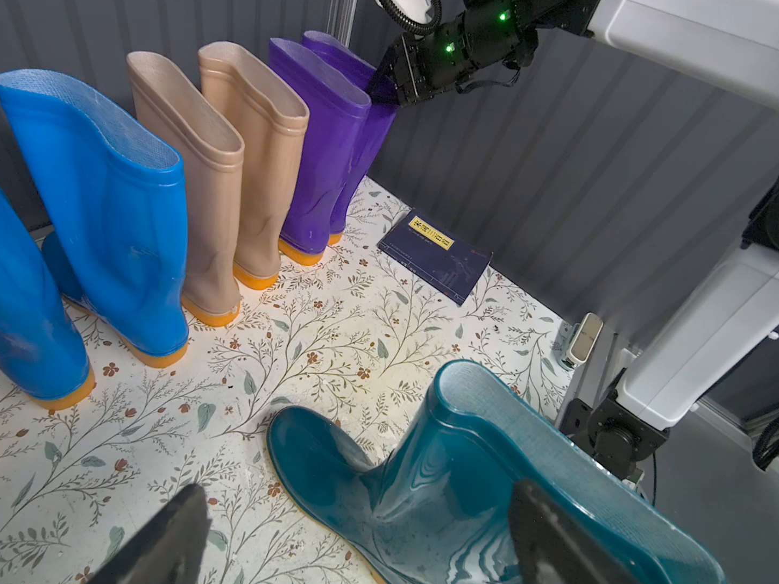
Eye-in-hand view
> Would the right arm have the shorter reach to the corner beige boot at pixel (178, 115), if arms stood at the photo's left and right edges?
no
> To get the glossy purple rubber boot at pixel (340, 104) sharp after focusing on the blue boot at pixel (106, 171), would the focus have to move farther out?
yes
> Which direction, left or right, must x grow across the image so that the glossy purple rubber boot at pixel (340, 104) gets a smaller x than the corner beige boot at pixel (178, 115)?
left
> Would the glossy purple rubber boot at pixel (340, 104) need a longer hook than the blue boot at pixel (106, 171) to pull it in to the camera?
yes
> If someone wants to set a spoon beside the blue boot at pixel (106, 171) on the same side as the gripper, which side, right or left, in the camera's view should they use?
right
